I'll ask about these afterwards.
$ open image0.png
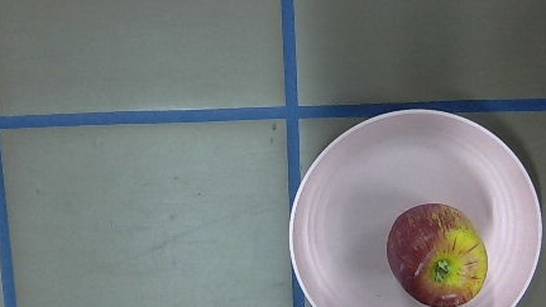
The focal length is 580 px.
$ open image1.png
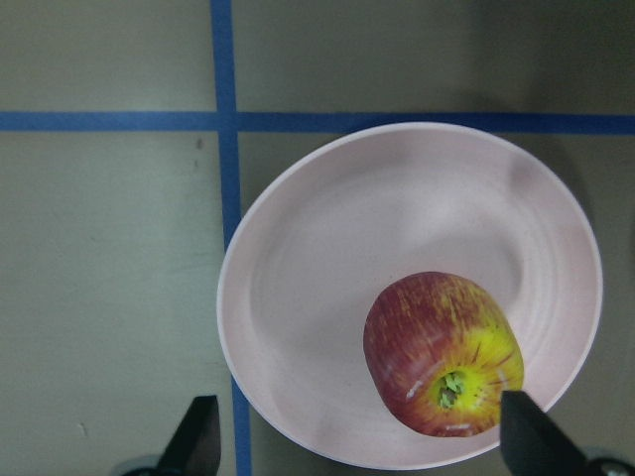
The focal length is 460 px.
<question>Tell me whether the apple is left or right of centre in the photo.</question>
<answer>Right</answer>
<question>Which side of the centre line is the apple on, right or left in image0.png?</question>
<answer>Right</answer>
